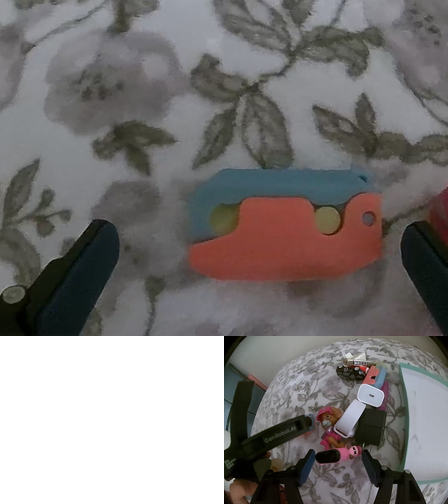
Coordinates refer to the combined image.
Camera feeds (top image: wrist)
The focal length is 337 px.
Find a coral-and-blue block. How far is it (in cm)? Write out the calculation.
Location: (287, 227)
Edges: (285, 168), (285, 281)
Span in pixels = 281 - 168 = 113 px
True span ≈ 4.2 cm
Depth = focal length × true span / span in pixels = 337 × 4.2 / 113 = 12.5 cm
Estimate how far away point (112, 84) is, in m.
0.15
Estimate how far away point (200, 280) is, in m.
0.13
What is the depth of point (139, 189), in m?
0.14
